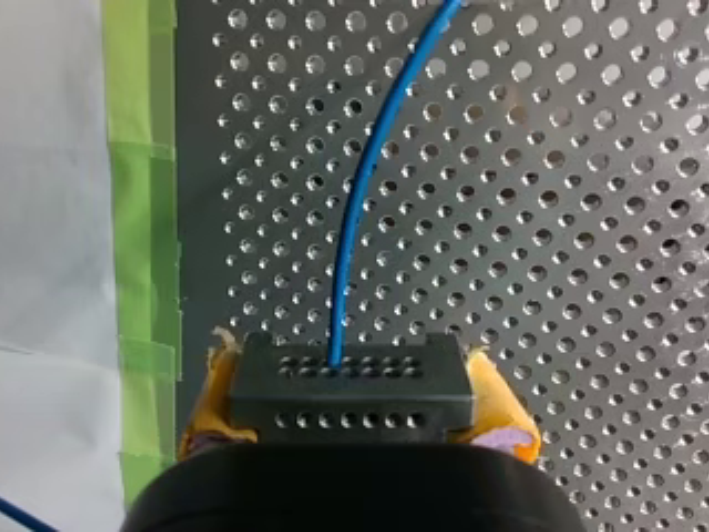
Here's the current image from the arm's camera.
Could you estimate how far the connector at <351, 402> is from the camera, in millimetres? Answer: 117mm, roughly.
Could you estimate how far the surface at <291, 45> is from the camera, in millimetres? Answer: 332mm, roughly.
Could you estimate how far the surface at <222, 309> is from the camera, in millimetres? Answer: 398mm, roughly.
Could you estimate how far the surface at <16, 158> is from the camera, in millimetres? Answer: 394mm, roughly.
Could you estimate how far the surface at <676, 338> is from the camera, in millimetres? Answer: 351mm, roughly.
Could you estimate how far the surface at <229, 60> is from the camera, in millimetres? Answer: 343mm, roughly.
